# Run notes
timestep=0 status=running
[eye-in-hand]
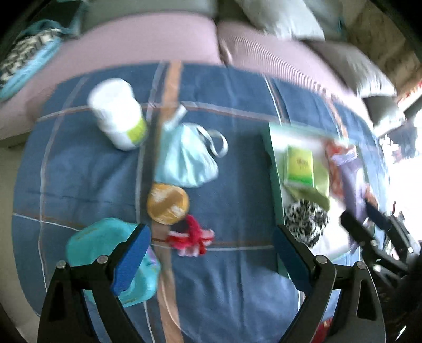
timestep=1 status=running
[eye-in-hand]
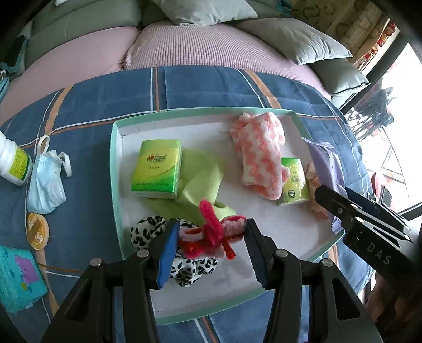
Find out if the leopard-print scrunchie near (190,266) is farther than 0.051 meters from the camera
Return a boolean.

true

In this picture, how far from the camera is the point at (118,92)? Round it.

0.22 meters

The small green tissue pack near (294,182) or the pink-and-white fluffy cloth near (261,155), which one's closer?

the pink-and-white fluffy cloth

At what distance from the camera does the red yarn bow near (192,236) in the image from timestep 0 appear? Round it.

0.18 meters

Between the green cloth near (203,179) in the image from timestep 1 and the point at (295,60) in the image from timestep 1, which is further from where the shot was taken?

the point at (295,60) in the image from timestep 1

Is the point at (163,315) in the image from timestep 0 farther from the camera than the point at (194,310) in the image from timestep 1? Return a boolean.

true

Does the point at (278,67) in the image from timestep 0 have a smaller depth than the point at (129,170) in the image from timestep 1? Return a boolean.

false

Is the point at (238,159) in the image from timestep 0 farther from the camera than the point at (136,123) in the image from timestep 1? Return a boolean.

true

